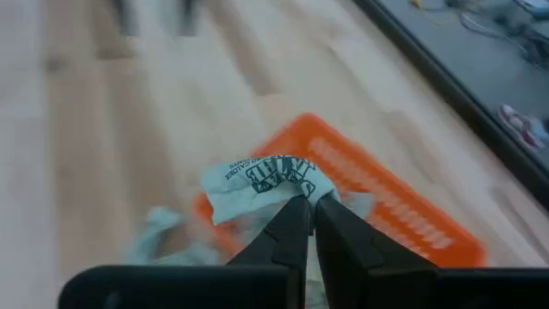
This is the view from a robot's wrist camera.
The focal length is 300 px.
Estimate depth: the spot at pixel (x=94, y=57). 11.8 inches
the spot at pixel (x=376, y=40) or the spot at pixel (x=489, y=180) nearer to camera the spot at pixel (x=489, y=180)
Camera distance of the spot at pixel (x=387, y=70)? 14.6 inches
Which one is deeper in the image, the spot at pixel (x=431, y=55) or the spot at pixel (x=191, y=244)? the spot at pixel (x=431, y=55)
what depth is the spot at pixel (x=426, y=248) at 8.4 inches
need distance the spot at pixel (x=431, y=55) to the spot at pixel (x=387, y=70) 2.4 inches
